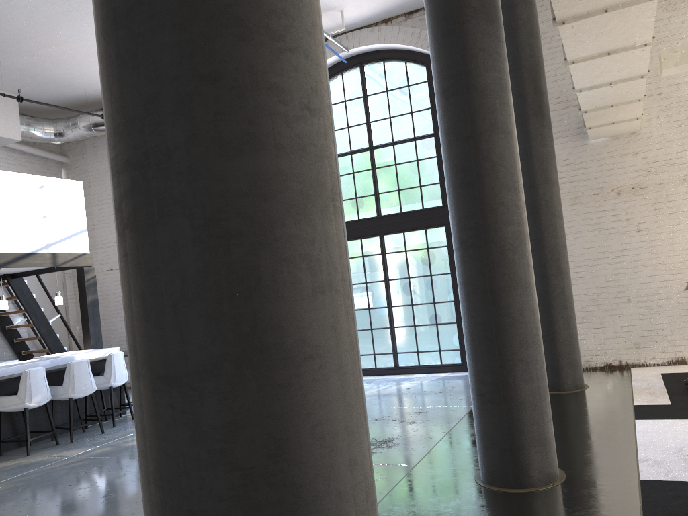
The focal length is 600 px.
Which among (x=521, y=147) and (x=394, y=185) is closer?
(x=521, y=147)

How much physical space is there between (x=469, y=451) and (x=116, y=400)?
554cm

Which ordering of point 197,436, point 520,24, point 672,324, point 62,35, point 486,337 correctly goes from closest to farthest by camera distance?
point 197,436 < point 486,337 < point 520,24 < point 672,324 < point 62,35

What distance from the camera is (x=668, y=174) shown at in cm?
749

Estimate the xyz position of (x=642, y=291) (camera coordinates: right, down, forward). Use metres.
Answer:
(3.82, 0.32, 7.63)

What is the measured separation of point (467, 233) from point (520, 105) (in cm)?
346

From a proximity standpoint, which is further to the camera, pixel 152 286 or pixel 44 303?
pixel 44 303

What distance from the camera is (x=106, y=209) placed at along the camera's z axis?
37.8 feet

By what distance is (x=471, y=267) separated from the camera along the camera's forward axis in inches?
159

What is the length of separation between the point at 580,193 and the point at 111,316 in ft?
28.4

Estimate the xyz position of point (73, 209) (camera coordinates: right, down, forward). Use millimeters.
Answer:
(-4011, -849, 8837)

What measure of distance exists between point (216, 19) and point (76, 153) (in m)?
11.9

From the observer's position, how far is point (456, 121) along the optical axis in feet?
13.3

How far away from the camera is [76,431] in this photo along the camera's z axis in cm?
764

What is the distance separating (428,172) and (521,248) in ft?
17.4

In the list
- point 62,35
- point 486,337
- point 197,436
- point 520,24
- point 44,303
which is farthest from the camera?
point 44,303

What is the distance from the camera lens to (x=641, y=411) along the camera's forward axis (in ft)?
18.0

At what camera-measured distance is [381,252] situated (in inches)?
372

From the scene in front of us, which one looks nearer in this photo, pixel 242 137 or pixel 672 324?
pixel 242 137

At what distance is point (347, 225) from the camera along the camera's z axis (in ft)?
31.7

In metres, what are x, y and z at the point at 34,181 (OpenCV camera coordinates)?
(-4.31, -1.19, 8.30)

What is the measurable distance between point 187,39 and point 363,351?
8.68 m

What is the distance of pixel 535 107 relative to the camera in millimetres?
6814
